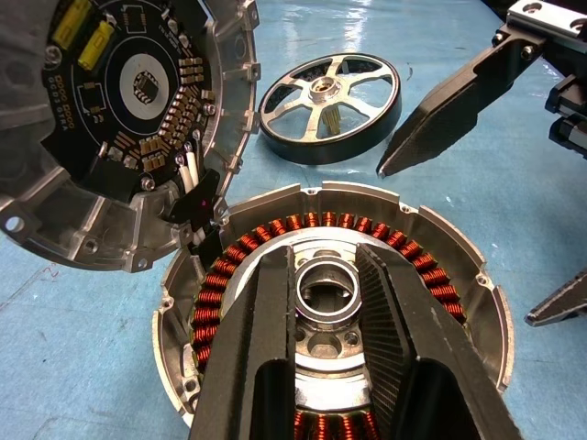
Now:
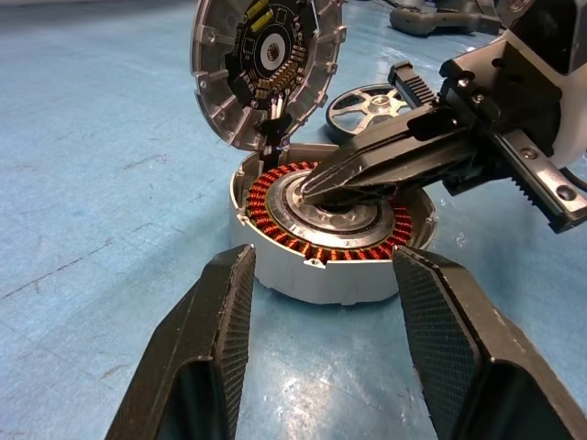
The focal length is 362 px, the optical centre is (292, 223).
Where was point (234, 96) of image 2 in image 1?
[102, 198]
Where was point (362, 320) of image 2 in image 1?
out of view
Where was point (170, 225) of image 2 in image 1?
[86, 407]
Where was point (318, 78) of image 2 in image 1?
[237, 92]
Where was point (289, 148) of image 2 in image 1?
[229, 214]
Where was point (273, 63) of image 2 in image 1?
[155, 105]
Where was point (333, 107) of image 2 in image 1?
[264, 110]
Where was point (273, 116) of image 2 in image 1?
[188, 187]
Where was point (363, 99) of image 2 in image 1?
[299, 88]
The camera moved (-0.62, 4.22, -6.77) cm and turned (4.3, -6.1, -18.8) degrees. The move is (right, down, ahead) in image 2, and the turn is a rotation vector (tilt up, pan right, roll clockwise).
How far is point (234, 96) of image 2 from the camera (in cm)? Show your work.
In image 1: (102, 198)
Lens distortion: small
Without the rotation = (102, 198) rotated by (-4.3, 6.1, 18.8) degrees = (162, 175)
Disparity in y = 175 − 96 = 79 px
Pixels from centre = 175 − 223 = -48 px
Depth = (focal length × move down − pixels from centre × move ahead) ÷ disparity = (362 × 4.22 − (-48) × (-6.77)) ÷ 79 = (1527.64 − 324.96) ÷ 79 = 1202.68 ÷ 79 = 15.2 cm
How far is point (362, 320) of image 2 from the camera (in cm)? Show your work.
In image 1: out of view, so can't triangulate
Estimated depth ≈ 15.2 cm
